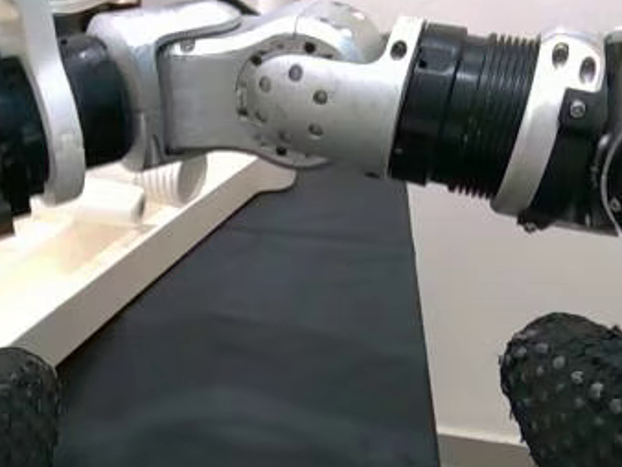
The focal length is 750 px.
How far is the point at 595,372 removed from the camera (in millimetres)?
85

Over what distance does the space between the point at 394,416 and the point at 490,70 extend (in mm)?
211

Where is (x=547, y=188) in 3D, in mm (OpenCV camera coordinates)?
(79, -14, 263)

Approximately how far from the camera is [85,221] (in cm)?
49.2

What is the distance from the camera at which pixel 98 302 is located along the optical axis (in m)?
0.421

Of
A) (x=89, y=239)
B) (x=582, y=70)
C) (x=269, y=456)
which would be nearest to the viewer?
(x=582, y=70)

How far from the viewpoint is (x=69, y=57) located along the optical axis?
261 mm

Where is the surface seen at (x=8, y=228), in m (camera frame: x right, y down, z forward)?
(-0.097, -0.001, 0.231)

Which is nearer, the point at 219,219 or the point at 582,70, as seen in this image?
the point at 582,70

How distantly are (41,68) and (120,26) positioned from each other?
40 mm

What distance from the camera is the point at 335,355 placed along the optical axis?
0.446m

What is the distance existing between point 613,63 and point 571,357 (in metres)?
0.199

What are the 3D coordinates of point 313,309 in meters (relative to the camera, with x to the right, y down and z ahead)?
(0.001, 0.051, 0.490)

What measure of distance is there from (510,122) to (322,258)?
0.310 m

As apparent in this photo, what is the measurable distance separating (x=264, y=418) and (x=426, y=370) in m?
0.113

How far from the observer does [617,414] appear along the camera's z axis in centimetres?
8.0

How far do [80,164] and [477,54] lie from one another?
14.1 centimetres

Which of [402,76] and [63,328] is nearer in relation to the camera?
[402,76]

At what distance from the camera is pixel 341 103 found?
0.268 meters

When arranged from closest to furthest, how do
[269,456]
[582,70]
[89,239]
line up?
[582,70] → [269,456] → [89,239]

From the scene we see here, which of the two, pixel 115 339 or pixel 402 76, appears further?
pixel 115 339

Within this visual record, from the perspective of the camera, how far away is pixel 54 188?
255 millimetres

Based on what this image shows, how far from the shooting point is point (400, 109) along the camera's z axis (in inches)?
10.36
